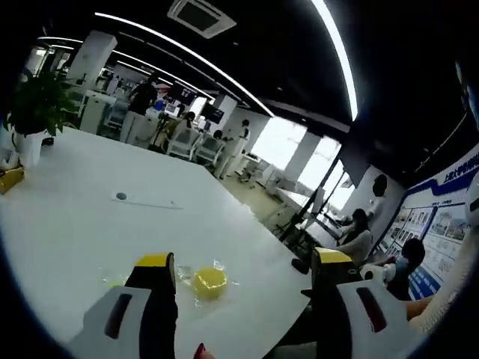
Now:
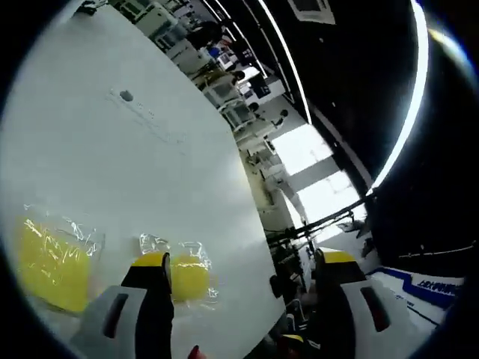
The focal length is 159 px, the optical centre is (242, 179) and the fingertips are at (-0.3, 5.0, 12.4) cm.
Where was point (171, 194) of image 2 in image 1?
[184, 240]
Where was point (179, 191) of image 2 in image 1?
[189, 236]
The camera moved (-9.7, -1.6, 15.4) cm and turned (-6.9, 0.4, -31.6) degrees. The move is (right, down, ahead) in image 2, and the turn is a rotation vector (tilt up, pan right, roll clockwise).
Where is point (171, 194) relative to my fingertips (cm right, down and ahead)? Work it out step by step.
In image 1: (184, 240)
Lens distortion: too large to triangulate
Depth by eye ≈ 30.4 cm
Right of the camera ≈ -14.8 cm
Down from the camera ≈ 3.0 cm
Offset = (right, down, depth) - fingertips = (-14.8, 3.0, 30.4) - (-0.3, 5.0, 12.4) = (-14.5, -2.0, 18.0) cm
If I closed now, would that point be between the fingertips? no
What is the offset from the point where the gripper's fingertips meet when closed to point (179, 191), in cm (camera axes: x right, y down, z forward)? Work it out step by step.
In image 1: (189, 236)
Lens distortion: too large to triangulate
Depth by eye ≈ 33.2 cm
Right of the camera ≈ -14.1 cm
Down from the camera ≈ 2.8 cm
Offset = (right, down, depth) - fingertips = (-14.1, 2.8, 33.2) - (-0.3, 5.0, 12.4) = (-13.8, -2.2, 20.8) cm
If I closed now, would that point be between the fingertips? no
